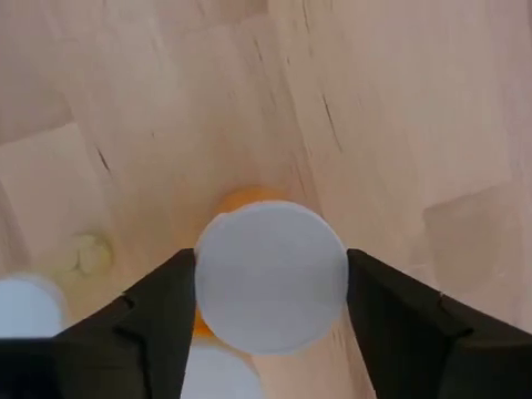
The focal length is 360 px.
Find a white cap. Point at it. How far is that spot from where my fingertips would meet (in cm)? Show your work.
Where the fingertips would meet: pixel (275, 262), depth ≈ 10.9 cm
White cap: pixel (270, 251), depth ≈ 9.8 cm
Forward = object depth − fingertip depth = 9.8 − 10.9 = -1.1 cm
Right of the fingertips ≈ -0.2 cm
Down from the fingertips ≈ -0.5 cm
Distance = √(forward² + right² + down²) = √((-1.1)² + (-0.2)² + (-0.5)²) = 1.2 cm
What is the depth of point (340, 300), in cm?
10.1
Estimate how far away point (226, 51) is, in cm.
15.2
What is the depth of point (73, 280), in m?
0.166
